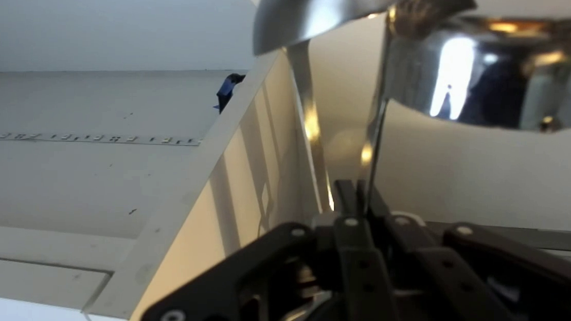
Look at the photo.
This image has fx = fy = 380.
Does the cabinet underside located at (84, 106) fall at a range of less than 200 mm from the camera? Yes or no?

no

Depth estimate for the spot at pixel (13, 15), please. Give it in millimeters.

446 mm

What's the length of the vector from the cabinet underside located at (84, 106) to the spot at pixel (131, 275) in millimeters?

279 mm

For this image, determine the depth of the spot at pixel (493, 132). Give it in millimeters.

414 mm

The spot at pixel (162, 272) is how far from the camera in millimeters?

171 mm

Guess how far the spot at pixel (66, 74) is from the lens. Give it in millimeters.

461 mm

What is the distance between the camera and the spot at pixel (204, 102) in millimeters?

366 mm

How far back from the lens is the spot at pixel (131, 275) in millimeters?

166 mm

